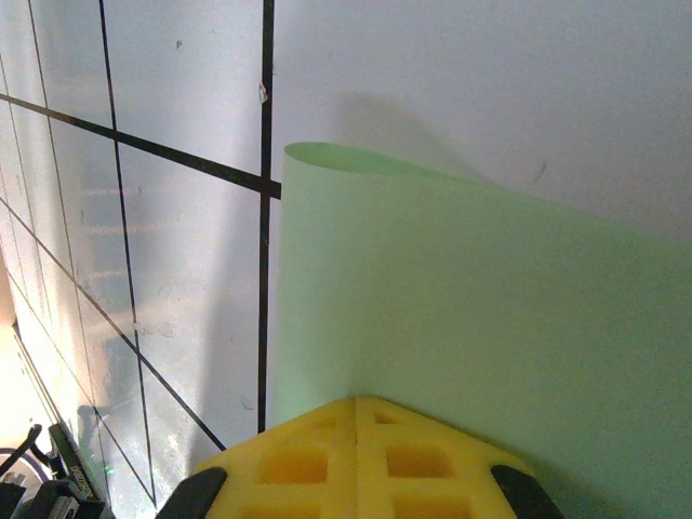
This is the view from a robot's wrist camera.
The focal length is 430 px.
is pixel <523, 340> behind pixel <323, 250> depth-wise No
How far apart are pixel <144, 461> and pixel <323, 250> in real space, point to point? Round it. 22 cm
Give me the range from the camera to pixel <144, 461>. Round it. 24 cm
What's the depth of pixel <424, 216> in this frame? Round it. 7 cm
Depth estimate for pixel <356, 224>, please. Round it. 8 cm
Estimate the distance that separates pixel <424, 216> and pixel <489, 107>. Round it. 2 cm
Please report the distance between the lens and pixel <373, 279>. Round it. 8 cm
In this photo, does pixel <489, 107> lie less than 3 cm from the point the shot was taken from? No
